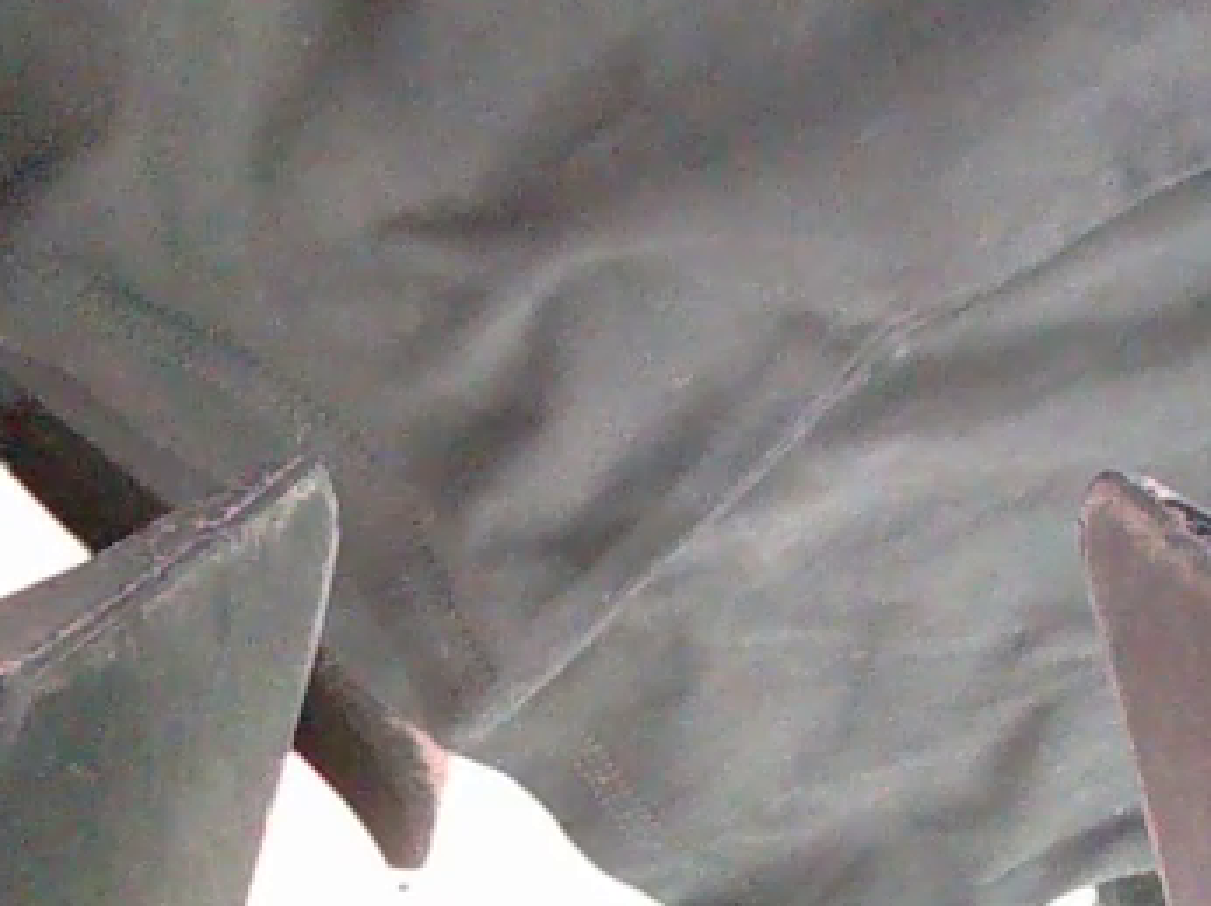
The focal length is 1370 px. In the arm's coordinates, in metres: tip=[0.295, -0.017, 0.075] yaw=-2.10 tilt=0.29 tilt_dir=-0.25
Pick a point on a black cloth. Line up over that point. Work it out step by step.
Black cloth: pixel (757, 29)
Spot straight below the gripper: (751, 207)
Offset right in the image ≈ 0.000 m
Offset up in the image ≈ 0.028 m
Image right, in the arm's axes = (cos(yaw), sin(yaw)) = (cos(-2.10), sin(-2.10)) = (-0.505, -0.863)
Image up, in the arm's axes = (-sin(yaw), cos(yaw)) = (0.863, -0.505)
Move = offset right · image right + offset up · image up = 0.000 · (-0.505, -0.863) + 0.028 · (0.863, -0.505) = (0.024, -0.014) m
New position = tip + move = (0.295, -0.017) + (0.024, -0.014) = (0.319, -0.031) m
Distance to move = √(0.024² + (-0.014)²) = 0.028 m
Lined up already (within 0.02 m)? 0.028 ≥ 0.02, so no
